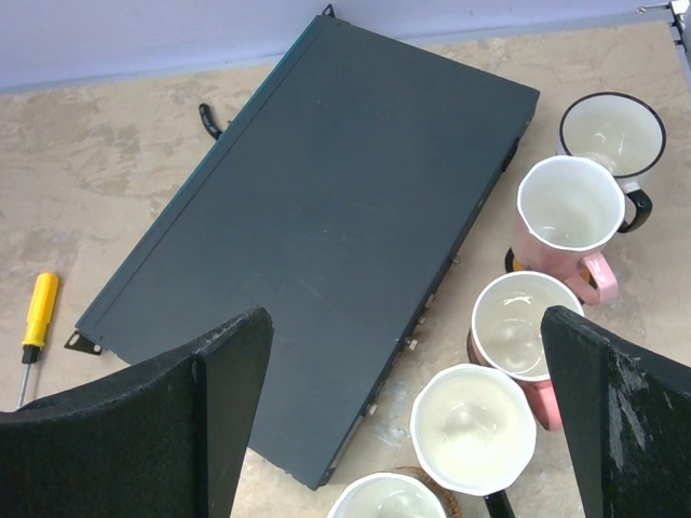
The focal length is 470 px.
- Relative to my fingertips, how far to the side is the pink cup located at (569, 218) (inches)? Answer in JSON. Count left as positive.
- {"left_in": -5.5}
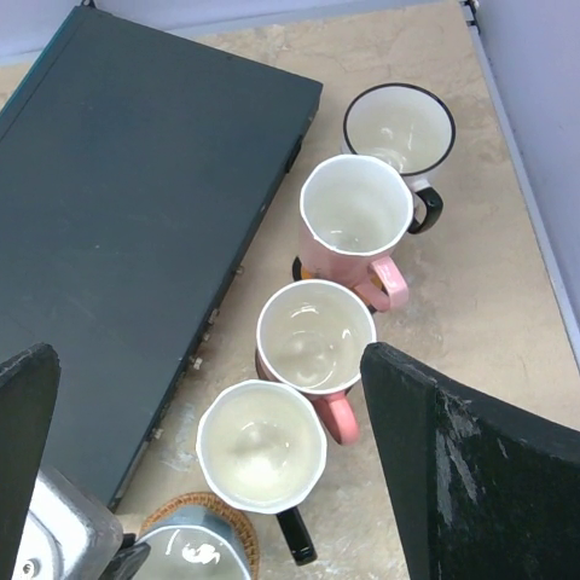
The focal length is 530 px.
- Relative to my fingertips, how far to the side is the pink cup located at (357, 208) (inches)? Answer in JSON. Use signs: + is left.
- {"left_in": -4.5}
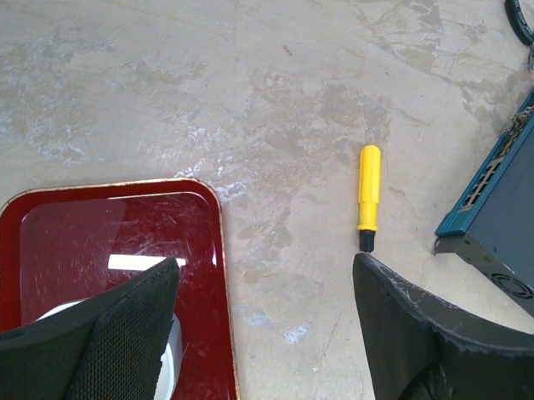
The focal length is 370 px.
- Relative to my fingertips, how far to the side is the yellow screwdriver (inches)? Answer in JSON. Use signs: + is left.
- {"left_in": -3.2}
